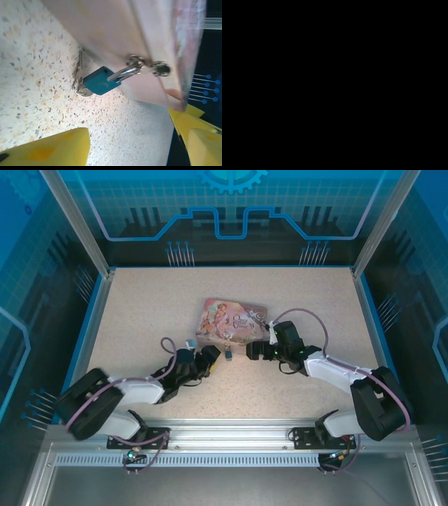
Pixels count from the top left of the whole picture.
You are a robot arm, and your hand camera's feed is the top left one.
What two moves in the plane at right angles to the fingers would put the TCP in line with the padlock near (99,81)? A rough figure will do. left by 3 cm, then up by 0 cm
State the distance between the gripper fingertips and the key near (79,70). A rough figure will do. 9 cm
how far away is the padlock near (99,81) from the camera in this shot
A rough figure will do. 15 cm
